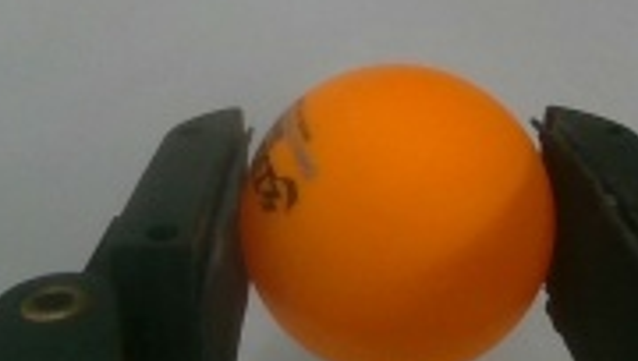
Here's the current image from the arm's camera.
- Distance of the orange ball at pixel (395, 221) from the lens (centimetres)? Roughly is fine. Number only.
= 7
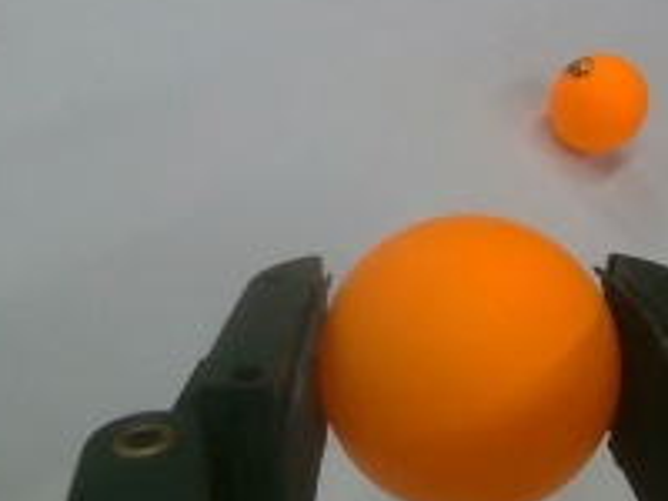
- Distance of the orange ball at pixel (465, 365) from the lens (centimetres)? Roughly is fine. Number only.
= 7
